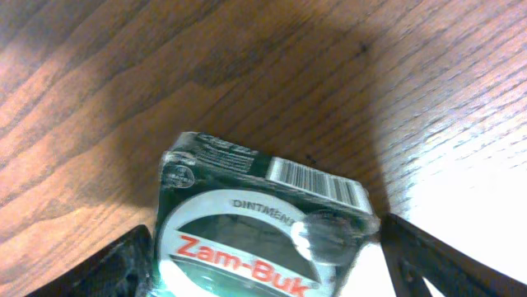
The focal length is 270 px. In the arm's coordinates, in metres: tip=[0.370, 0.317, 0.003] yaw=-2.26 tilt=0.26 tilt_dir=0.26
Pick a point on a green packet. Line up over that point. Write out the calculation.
Green packet: at (268, 222)
Spot straight below the gripper: (260, 245)
Error right in the picture ≈ 0.005 m
Error up in the picture ≈ 0.017 m
Picture right, in the arm's axes = (cos(yaw), sin(yaw)) = (cos(-2.26), sin(-2.26)) = (-0.636, -0.772)
Picture up, in the arm's axes = (-sin(yaw), cos(yaw)) = (0.772, -0.636)
Move = error right × picture right + error up × picture up = 0.005 × (-0.636, -0.772) + 0.017 × (0.772, -0.636) = (0.010, -0.015) m
Target = tip + move = (0.370, 0.317) + (0.010, -0.015) = (0.380, 0.302) m
Distance to move = √(0.010² + (-0.015)²) = 0.018 m
Lined up before the move (within 0.02 m)? 0.018 < 0.02, so yes
